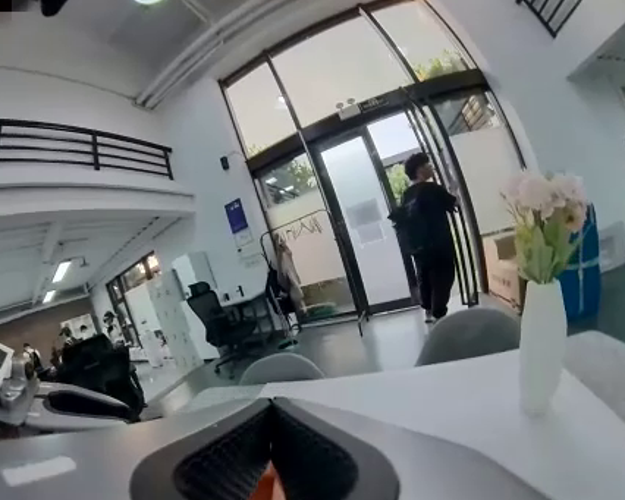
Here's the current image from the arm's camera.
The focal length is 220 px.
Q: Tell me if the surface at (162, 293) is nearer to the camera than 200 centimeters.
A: Nope
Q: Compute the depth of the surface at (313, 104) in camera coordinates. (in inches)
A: ~111.8 inches
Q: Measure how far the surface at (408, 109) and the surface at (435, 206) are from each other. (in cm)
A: ~148.5 centimeters
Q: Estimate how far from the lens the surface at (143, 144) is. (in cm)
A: ~271.7 centimeters
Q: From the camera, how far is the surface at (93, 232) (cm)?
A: ~248.9 centimeters
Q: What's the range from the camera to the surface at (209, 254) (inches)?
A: ~125.4 inches
